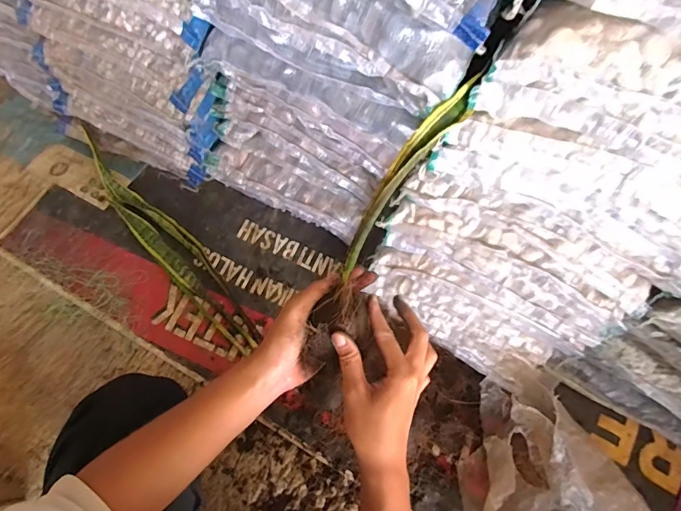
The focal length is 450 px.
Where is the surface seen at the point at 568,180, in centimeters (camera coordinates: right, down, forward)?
(23.7, -7.7, 52.0)

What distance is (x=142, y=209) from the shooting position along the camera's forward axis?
0.797 meters

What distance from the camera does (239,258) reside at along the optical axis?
83.0 centimetres

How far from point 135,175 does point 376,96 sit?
1.691 ft

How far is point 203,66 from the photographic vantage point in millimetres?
619

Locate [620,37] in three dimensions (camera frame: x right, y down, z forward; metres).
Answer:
(0.231, -0.181, 0.429)

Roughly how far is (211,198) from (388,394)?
0.613 metres

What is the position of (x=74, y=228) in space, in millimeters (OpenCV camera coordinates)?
(-496, -52, 776)

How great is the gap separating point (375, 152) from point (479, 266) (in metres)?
0.220

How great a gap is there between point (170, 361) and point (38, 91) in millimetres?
620

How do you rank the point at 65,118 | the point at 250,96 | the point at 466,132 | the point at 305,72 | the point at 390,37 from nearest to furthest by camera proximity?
the point at 390,37 → the point at 466,132 → the point at 305,72 → the point at 250,96 → the point at 65,118

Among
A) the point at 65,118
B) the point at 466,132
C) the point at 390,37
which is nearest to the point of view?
the point at 390,37

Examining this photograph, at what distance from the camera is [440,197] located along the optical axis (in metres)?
0.625

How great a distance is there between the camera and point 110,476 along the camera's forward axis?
33.4cm

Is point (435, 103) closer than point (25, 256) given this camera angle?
Yes

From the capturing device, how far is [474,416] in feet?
2.519

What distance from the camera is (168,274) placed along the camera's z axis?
0.766m

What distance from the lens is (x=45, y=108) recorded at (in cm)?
86.0

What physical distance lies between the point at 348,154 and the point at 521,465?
0.550 m

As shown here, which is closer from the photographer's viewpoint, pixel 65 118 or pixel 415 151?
pixel 415 151

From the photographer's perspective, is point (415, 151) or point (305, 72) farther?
point (305, 72)

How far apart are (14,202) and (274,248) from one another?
503 millimetres

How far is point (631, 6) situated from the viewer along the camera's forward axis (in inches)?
16.41
